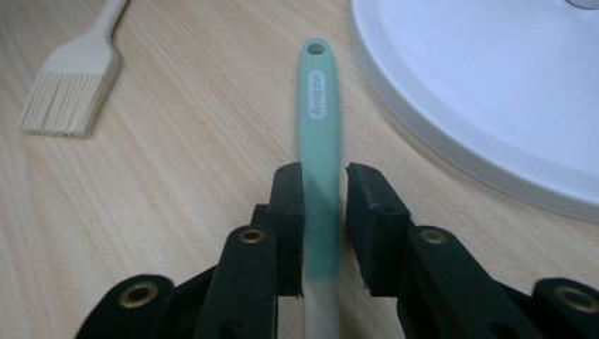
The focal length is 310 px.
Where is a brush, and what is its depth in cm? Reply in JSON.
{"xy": [78, 74], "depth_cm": 13.9}
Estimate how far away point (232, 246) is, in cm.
6.4
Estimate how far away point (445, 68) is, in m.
0.127
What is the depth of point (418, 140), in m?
0.125
